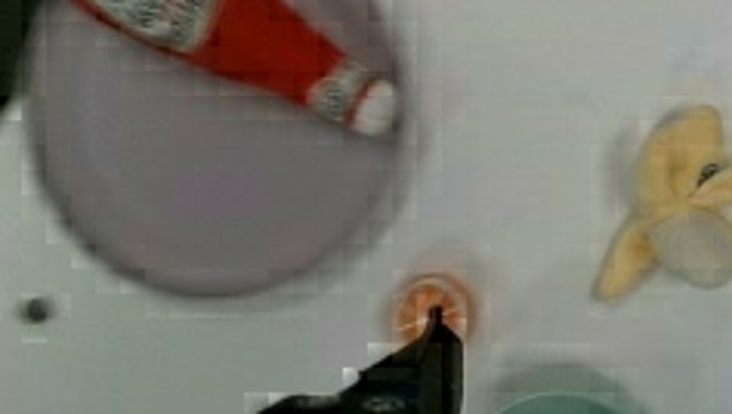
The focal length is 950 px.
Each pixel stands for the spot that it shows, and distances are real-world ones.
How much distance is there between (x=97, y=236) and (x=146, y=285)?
0.132ft

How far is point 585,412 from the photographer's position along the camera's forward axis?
0.566 meters

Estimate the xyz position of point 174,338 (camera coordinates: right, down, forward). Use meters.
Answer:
(-0.112, 0.078, 0.590)

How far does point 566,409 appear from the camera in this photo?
0.567 metres

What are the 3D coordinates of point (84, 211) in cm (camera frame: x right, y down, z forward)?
(-16.2, 0.2, 58.5)

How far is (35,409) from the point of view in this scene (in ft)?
1.949

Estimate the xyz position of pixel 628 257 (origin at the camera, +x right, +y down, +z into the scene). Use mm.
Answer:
(159, 31, 567)

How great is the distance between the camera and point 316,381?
58.7 centimetres

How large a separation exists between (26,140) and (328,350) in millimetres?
218

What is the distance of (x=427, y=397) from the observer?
12.7 cm

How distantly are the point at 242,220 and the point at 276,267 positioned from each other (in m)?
0.034

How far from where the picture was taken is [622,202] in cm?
57.6

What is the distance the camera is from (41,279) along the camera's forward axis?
1.957ft

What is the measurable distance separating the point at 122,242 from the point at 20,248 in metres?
0.063

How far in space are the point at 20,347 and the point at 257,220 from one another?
15.6 cm

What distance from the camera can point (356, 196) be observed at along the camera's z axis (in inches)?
22.92

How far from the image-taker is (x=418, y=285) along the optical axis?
0.580 m

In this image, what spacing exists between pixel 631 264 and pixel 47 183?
0.349 metres
